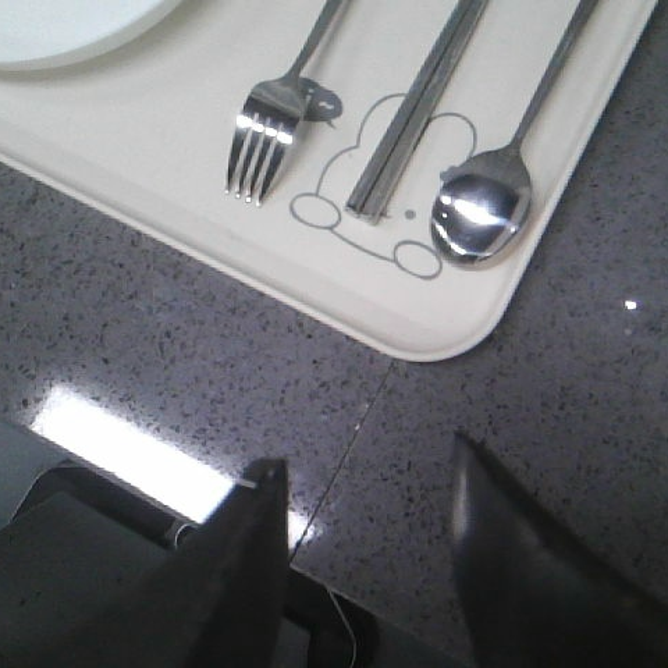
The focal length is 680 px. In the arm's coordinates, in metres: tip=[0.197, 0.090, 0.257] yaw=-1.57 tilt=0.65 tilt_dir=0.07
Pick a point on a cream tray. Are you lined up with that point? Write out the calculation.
Cream tray: at (128, 152)
Spot straight below the gripper: (398, 516)
Error right in the picture ≈ -0.109 m
Error up in the picture ≈ 0.151 m
Picture right, in the arm's axes = (cos(yaw), sin(yaw)) = (cos(-1.57), sin(-1.57)) = (0.001, -1.000)
Picture up, in the arm's axes = (-sin(yaw), cos(yaw)) = (1.000, 0.001)
Move = error right * picture right + error up * picture up = -0.109 * (0.001, -1.000) + 0.151 * (1.000, 0.001) = (0.151, 0.109) m
Goal = tip + move = (0.197, 0.090) + (0.151, 0.109) = (0.348, 0.199) m
Length of the move = sqrt(0.151^2 + 0.109^2) = 0.186 m
Lined up (within 0.02 m)? 0.186 >= 0.02, so no
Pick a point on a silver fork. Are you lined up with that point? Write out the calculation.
Silver fork: at (269, 127)
Spot straight below the gripper: (398, 516)
Error right in the picture ≈ -0.048 m
Error up in the picture ≈ 0.158 m
Picture right, in the arm's axes = (cos(yaw), sin(yaw)) = (cos(-1.57), sin(-1.57)) = (0.001, -1.000)
Picture up, in the arm's axes = (-sin(yaw), cos(yaw)) = (1.000, 0.001)
Move = error right * picture right + error up * picture up = -0.048 * (0.001, -1.000) + 0.158 * (1.000, 0.001) = (0.158, 0.048) m
Goal = tip + move = (0.197, 0.090) + (0.158, 0.048) = (0.355, 0.138) m
Length of the move = sqrt(0.158^2 + 0.048^2) = 0.165 m
Lined up (within 0.02 m)? 0.165 >= 0.02, so no
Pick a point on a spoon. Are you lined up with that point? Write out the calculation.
Spoon: at (483, 212)
Spot straight below the gripper: (398, 516)
Error right in the picture ≈ 0.038 m
Error up in the picture ≈ 0.115 m
Picture right, in the arm's axes = (cos(yaw), sin(yaw)) = (cos(-1.57), sin(-1.57)) = (0.001, -1.000)
Picture up, in the arm's axes = (-sin(yaw), cos(yaw)) = (1.000, 0.001)
Move = error right * picture right + error up * picture up = 0.038 * (0.001, -1.000) + 0.115 * (1.000, 0.001) = (0.115, -0.038) m
Goal = tip + move = (0.197, 0.090) + (0.115, -0.038) = (0.312, 0.052) m
Length of the move = sqrt(0.115^2 + (-0.038)^2) = 0.121 m
Lined up (within 0.02 m)? 0.121 >= 0.02, so no
